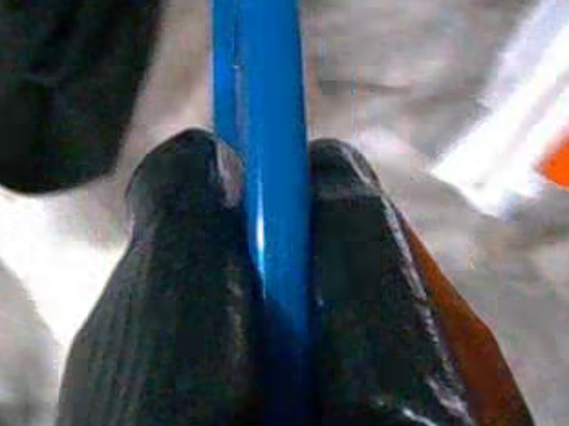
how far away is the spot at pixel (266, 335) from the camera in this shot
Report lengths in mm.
Roughly 67 mm
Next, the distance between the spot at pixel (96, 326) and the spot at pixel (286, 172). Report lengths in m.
Roughly 0.023 m
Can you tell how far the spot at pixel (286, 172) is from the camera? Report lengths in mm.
Roughly 71 mm
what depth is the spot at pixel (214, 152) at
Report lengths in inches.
Roughly 3.3 in
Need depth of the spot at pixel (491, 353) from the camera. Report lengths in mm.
Roughly 68 mm
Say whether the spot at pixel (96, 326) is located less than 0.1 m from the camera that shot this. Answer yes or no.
Yes
